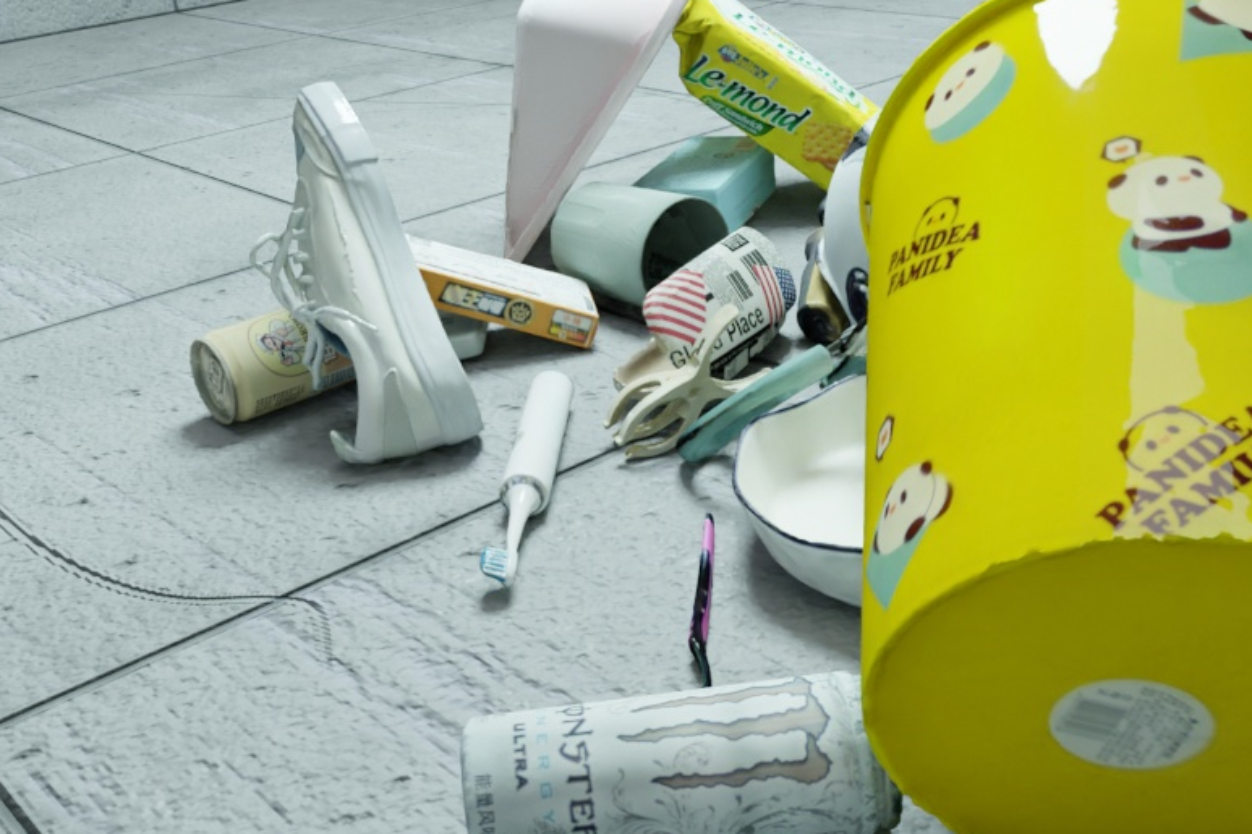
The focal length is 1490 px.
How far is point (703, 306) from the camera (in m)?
0.871
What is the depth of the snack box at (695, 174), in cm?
121.2
